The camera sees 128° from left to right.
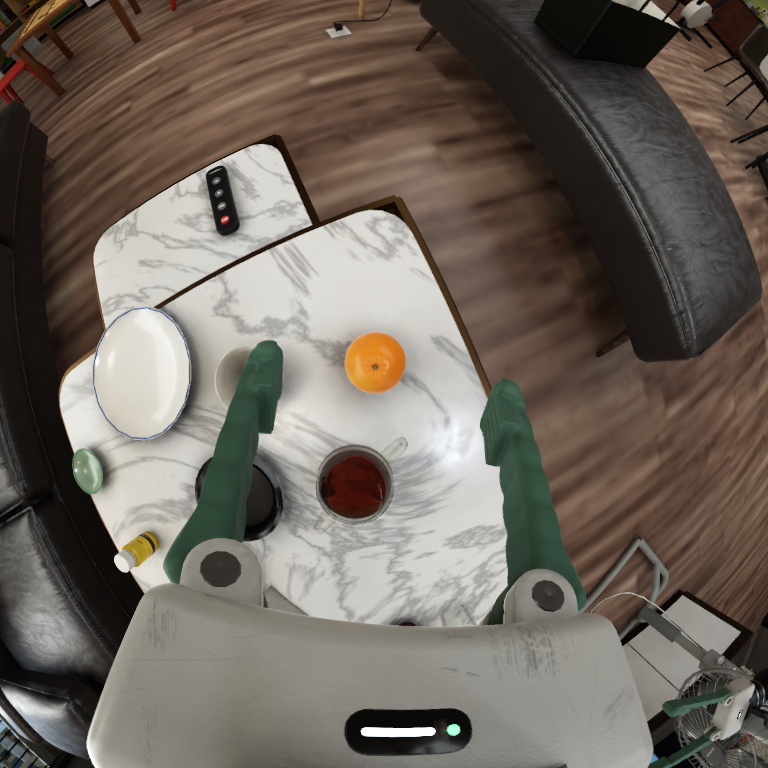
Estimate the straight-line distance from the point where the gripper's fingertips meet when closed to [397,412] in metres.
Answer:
0.29

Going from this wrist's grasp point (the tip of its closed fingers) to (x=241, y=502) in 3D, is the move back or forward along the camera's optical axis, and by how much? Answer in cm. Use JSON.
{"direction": "back", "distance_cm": 8.7}

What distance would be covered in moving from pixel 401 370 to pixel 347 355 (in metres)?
0.07

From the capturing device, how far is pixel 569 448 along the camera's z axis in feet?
3.06

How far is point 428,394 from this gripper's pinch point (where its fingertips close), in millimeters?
294

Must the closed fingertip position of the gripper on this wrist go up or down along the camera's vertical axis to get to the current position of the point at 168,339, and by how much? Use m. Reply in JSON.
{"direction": "up", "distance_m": 0.067}

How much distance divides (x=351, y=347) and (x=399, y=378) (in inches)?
2.68

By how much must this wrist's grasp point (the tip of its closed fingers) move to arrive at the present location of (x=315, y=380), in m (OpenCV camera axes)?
(-0.093, -0.007, 0.277)

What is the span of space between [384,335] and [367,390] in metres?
0.07

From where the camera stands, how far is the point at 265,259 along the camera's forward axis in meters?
0.45

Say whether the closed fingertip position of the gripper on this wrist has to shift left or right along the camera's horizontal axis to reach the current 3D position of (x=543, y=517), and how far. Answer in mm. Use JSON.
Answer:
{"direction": "right", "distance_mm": 49}

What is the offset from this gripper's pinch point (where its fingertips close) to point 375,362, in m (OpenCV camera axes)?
(-0.011, -0.026, 0.212)

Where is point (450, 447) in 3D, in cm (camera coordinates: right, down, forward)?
(9.3, 8.9, 46.7)

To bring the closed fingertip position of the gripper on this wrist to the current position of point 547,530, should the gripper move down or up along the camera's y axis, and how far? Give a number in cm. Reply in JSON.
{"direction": "down", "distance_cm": 4.2}

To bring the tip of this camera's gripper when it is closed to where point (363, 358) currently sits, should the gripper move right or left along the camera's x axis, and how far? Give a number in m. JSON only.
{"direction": "left", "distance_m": 0.025}

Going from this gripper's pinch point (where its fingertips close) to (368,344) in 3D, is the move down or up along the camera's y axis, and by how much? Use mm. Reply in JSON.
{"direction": "up", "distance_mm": 47}

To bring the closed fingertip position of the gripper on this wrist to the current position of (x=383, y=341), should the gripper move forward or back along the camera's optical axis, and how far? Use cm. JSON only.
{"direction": "forward", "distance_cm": 21.8}

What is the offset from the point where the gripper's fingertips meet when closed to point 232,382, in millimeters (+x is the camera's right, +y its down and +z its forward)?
(-192, -4, 228)

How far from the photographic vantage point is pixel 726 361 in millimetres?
997

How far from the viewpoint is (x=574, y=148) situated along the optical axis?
0.60 metres
